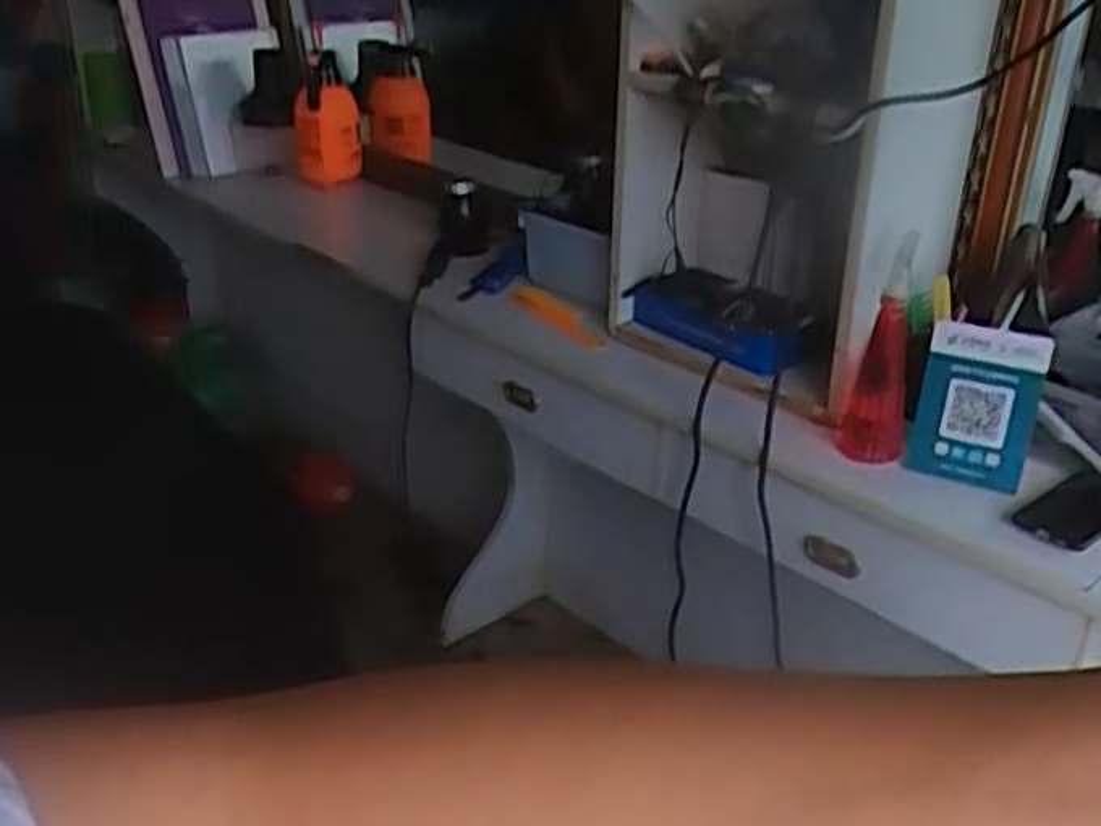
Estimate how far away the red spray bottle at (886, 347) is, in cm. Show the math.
Edges: (906, 233), (889, 463)
True size ≈ 25.7 cm
Size in the image = √((906 − 889)² + (463 − 233)²) = 231 px
Focal length ≈ 1070 px
Depth = focal length × true size / size in the image = 1070 × 25.7 / 231 = 119.0 cm
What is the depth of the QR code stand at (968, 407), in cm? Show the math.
Edges: (996, 328), (958, 481)
True size ≈ 17.2 cm
Size in the image = √((996 − 958)² + (481 − 328)²) = 158 px
Depth = focal length × true size / size in the image = 1070 × 17.2 / 158 = 116.5 cm
